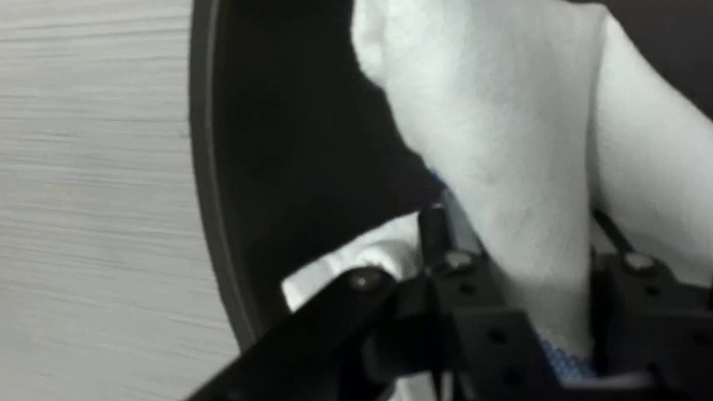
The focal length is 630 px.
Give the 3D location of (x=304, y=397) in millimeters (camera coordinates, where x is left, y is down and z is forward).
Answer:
(7, 28, 93)

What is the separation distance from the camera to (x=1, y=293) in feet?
1.087

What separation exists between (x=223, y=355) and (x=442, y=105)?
7.27 inches

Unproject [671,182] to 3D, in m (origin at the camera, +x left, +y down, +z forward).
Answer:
(-0.069, -0.004, 0.136)

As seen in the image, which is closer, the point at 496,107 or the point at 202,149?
the point at 496,107

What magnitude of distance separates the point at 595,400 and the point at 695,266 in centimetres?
6.6

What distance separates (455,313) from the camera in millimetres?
106

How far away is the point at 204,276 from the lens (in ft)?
0.844

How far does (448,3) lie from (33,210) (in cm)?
23.8

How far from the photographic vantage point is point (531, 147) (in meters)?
0.125

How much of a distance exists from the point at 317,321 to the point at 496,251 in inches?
1.60

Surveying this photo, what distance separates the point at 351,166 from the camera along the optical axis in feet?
0.591

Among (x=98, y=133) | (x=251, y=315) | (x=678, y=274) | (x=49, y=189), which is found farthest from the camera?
(x=49, y=189)

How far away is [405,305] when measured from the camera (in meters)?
0.118

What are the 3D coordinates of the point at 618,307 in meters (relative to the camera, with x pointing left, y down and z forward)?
(-0.048, 0.019, 0.114)

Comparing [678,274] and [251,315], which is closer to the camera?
[678,274]

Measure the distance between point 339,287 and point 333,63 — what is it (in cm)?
7.0

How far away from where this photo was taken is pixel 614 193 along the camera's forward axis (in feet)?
0.468

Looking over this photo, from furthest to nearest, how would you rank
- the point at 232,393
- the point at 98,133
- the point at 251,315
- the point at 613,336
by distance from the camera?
the point at 98,133 > the point at 251,315 > the point at 613,336 > the point at 232,393

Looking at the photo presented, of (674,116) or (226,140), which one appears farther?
(226,140)

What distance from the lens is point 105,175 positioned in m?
0.259

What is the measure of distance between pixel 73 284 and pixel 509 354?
0.256 meters

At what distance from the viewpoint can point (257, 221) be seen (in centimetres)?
16.6
